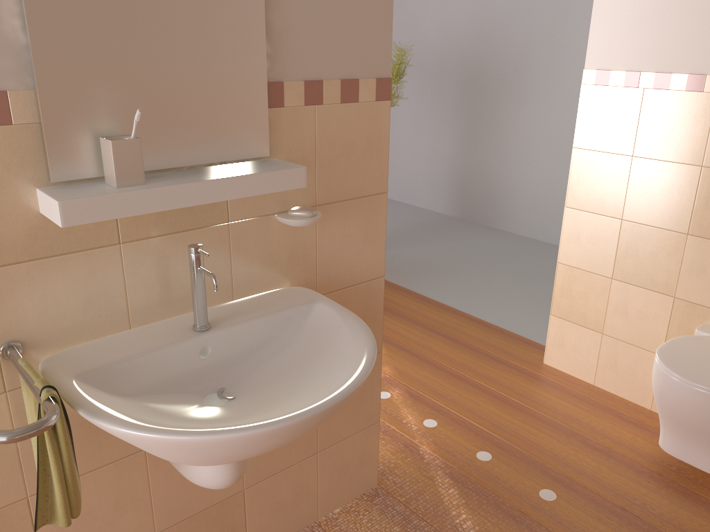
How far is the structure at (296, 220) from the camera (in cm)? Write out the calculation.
Opposite edges: (275, 217), (321, 215)
Actual size: about 11.9 cm
Size in the image = sqrt((321 - 275)^2 + (217 - 215)^2) = 46 px
Focal length: about 610 px
Distance = focal length * actual size / size in the image = 610 * 11.9 / 46 = 157.8 cm
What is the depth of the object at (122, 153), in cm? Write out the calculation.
Opposite edges: (137, 109), (141, 184)
Actual size: about 15.0 cm
Size in the image = sqrt((141 - 137)^2 + (184 - 109)^2) = 75 px
Distance = focal length * actual size / size in the image = 610 * 15.0 / 75 = 122.0 cm
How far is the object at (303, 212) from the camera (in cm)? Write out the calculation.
Opposite edges: (288, 211), (316, 213)
Actual size: about 7.2 cm
Size in the image = sqrt((316 - 288)^2 + (213 - 211)^2) = 28 px
Distance = focal length * actual size / size in the image = 610 * 7.2 / 28 = 156.9 cm
